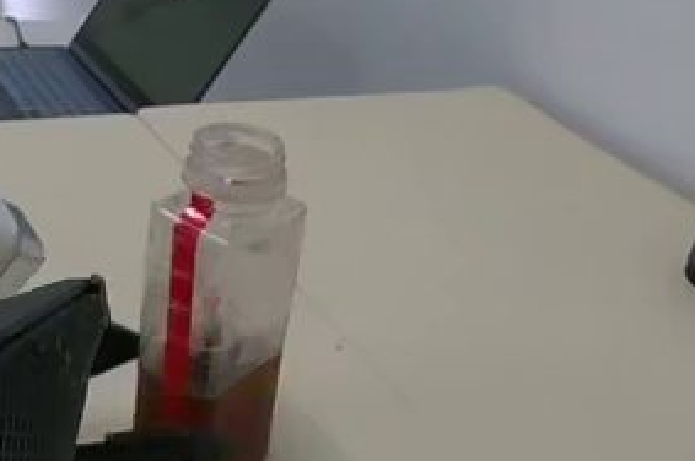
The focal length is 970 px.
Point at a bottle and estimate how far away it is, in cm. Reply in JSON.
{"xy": [224, 256], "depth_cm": 35.2}
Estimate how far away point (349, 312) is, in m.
0.548
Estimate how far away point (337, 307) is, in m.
0.549
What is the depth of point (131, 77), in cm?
111.5
